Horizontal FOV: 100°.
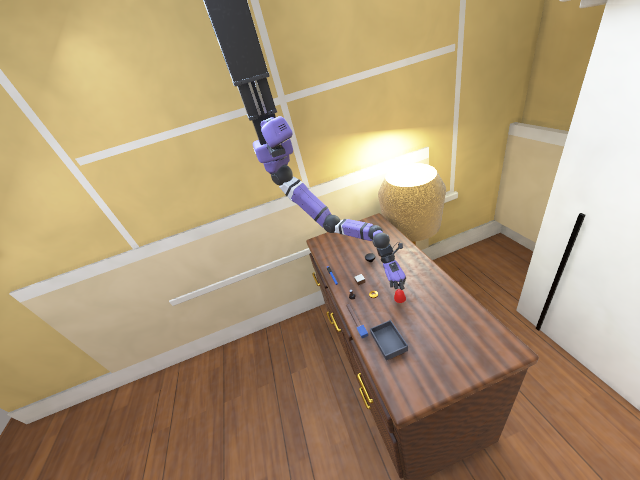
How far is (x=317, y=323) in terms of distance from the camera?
2.344 m

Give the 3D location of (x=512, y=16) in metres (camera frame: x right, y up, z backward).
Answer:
(1.214, 1.410, -1.706)

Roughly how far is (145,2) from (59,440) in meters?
2.935

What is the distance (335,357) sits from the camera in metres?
2.055

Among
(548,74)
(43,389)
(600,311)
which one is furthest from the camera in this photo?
(43,389)

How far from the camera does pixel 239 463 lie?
1.646 m

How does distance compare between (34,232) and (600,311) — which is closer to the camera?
(600,311)

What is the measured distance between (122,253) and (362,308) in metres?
1.554

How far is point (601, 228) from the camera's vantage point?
1285mm

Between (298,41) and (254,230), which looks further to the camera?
(254,230)

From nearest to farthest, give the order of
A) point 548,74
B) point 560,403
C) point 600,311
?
point 600,311, point 560,403, point 548,74

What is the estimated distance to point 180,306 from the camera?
2058mm

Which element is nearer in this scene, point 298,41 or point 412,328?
point 412,328

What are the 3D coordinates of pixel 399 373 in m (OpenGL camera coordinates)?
(0.302, -0.506, -1.026)

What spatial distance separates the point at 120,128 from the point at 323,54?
115.9 cm

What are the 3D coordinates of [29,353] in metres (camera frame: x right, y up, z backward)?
(-2.053, -0.802, -1.912)

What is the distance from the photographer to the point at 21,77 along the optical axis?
3.989 feet

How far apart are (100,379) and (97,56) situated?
7.586 ft

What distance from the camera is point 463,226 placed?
8.370ft

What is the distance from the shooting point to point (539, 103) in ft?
6.433

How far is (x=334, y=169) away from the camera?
187.9 centimetres

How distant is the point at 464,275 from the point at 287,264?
1563 mm

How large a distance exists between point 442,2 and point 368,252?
1498mm
